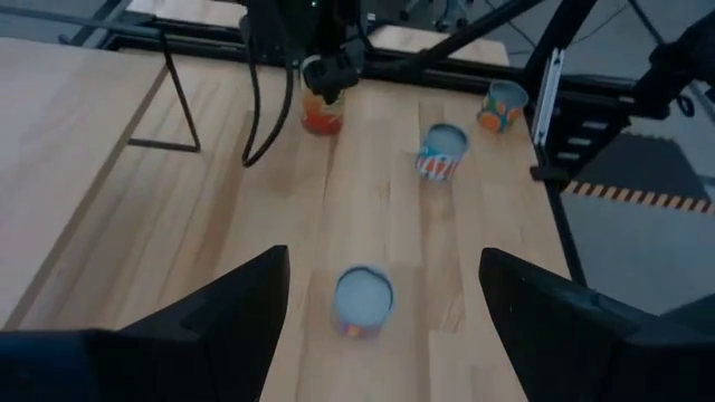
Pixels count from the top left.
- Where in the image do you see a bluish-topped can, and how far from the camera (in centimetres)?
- <365, 300>, 37 cm
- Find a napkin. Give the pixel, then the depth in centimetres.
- napkin not found
